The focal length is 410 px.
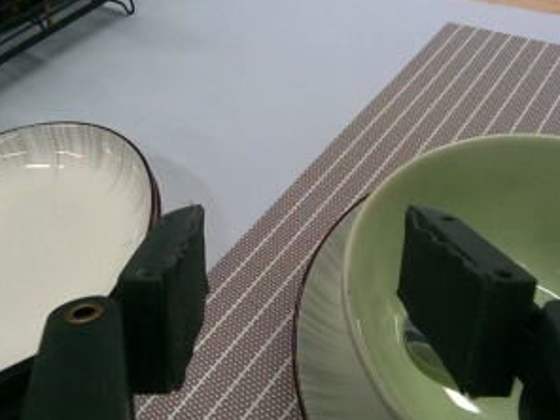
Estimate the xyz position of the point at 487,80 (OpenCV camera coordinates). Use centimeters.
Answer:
(14.4, -9.0, 28.9)

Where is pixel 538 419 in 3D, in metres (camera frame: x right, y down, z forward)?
(0.038, 0.031, 0.061)

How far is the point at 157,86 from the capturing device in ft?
1.11

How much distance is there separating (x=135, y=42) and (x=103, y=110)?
0.345 feet

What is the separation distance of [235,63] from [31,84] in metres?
0.19

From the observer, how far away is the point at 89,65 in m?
0.38

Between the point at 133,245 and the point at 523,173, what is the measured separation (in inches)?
6.98

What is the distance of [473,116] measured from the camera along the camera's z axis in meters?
0.27

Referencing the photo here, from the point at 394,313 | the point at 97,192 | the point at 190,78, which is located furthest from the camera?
the point at 190,78

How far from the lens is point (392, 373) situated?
0.502ft

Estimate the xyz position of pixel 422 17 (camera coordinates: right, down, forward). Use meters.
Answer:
(0.121, -0.163, 0.352)

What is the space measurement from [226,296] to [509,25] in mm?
307

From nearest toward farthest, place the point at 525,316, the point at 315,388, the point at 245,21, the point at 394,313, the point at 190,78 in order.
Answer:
the point at 525,316, the point at 315,388, the point at 394,313, the point at 190,78, the point at 245,21

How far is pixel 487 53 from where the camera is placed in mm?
308

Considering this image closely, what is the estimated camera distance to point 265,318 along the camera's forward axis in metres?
0.20

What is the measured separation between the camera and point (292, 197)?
0.24 m

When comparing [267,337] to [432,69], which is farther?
[432,69]

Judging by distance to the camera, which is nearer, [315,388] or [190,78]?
[315,388]

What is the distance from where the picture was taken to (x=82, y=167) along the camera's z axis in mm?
253

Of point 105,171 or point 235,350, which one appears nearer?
point 235,350

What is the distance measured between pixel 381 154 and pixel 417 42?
0.431 ft

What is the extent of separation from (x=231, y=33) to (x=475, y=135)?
9.29 inches

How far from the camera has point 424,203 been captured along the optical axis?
159mm
